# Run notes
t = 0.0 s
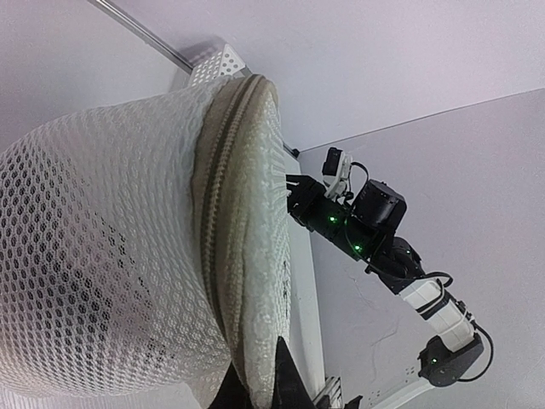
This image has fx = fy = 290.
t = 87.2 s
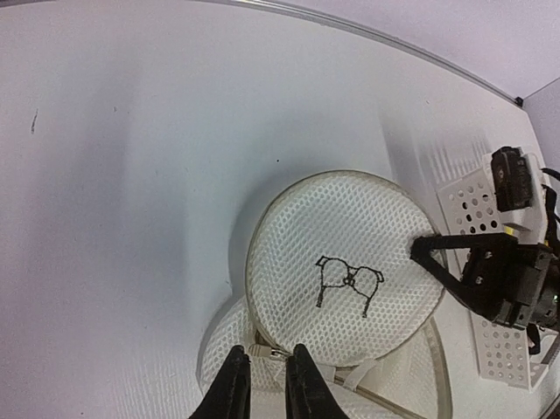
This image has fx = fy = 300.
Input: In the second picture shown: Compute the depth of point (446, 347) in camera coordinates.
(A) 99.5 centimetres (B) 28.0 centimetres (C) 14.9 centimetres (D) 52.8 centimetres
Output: (B)
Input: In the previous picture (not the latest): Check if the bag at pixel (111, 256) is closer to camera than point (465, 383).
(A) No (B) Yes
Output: (B)
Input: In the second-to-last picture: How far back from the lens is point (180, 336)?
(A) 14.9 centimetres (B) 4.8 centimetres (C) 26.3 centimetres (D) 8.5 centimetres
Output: (D)
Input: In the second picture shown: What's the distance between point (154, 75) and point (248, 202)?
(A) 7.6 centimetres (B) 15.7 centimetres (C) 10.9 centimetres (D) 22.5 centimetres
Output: (B)
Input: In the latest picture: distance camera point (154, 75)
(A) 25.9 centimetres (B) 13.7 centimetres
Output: (A)
